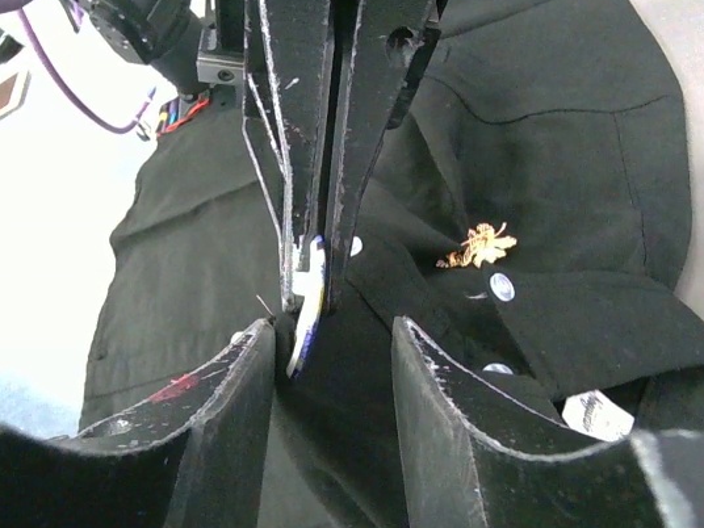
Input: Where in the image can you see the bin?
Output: I can't tell, because I don't see any bin.
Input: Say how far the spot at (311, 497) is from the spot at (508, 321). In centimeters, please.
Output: 16.5 cm
